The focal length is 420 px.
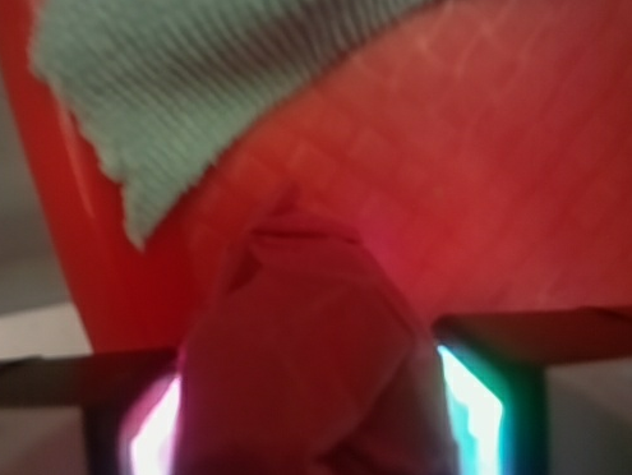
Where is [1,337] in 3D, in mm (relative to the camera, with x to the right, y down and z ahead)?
(-73, 23, 93)

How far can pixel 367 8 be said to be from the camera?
0.063 m

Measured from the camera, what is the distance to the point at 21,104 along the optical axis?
6.1 cm

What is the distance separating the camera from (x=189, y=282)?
0.267 feet

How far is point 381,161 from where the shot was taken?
0.076 meters

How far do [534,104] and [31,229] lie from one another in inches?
3.99

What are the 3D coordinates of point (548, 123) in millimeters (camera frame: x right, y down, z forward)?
(41, -20, 72)

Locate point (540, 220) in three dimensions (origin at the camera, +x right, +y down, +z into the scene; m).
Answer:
(0.042, -0.003, 0.077)

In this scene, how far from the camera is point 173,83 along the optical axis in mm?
61

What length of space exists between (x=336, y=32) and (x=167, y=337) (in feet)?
0.201

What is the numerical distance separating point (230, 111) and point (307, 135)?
1.4 cm

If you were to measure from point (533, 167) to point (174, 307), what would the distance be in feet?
0.233

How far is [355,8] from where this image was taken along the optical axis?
0.062 m

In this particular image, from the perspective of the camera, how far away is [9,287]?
90mm

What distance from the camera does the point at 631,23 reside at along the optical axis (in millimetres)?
67

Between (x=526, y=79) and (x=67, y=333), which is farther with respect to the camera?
(x=67, y=333)

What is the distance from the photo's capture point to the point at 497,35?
0.069m

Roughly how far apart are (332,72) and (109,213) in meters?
0.044

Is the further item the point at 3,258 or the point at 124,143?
the point at 3,258

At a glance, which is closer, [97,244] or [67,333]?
[97,244]
